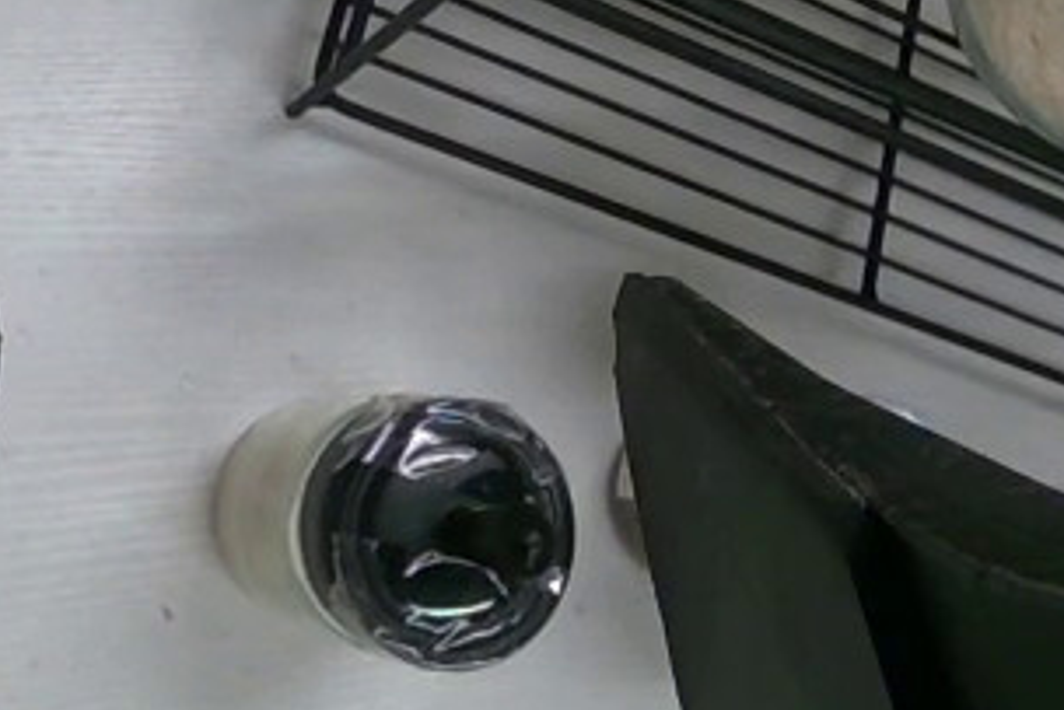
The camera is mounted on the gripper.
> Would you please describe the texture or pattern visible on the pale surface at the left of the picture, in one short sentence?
It has fine, faint lines running across it, like a subtle wood grain.
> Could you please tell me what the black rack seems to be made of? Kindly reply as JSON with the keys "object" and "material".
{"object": "black rack", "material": "metal wire"}
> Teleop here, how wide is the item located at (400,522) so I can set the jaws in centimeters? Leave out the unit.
5.8
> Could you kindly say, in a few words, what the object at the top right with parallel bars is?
A black wire rack
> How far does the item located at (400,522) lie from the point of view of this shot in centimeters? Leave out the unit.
30.6
